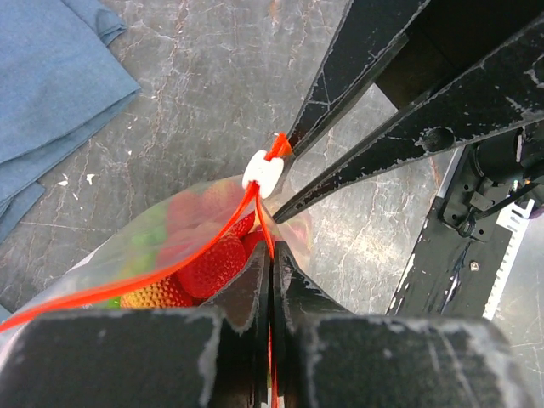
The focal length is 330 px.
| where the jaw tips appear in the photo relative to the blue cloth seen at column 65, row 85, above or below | below |
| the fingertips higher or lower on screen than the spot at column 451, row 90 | lower |
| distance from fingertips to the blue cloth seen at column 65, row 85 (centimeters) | 29.3 |
